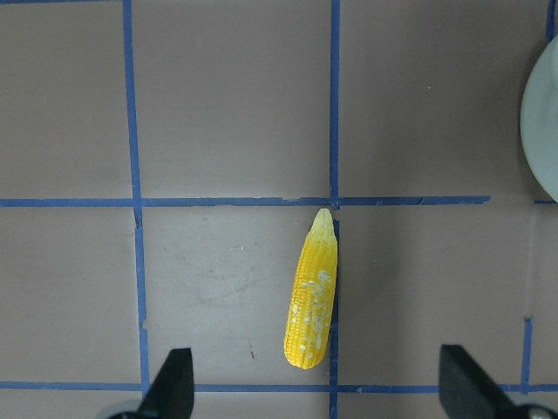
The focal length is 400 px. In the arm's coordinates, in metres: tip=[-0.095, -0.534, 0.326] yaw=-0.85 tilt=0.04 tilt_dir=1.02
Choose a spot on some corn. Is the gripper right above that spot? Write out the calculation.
Corn: at (310, 309)
Going straight down, the gripper lands at: (297, 238)
Gap right in the image ~ 0.013 m
Gap up in the image ~ -0.074 m
Image right, in the arm's axes = (cos(yaw), sin(yaw)) = (cos(-0.85), sin(-0.85)) = (0.660, -0.751)
Image up, in the arm's axes = (-sin(yaw), cos(yaw)) = (0.751, 0.660)
Move = gap right * image right + gap up * image up = 0.013 * (0.660, -0.751) + (-0.074) * (0.751, 0.660) = (-0.047, -0.059) m
New position = tip + move = (-0.095, -0.534) + (-0.047, -0.059) = (-0.142, -0.593) m
Distance to move = sqrt((-0.047)**2 + (-0.059)**2) = 0.075 m
Lined up (within 0.02 m)? 0.075 >= 0.02, so no
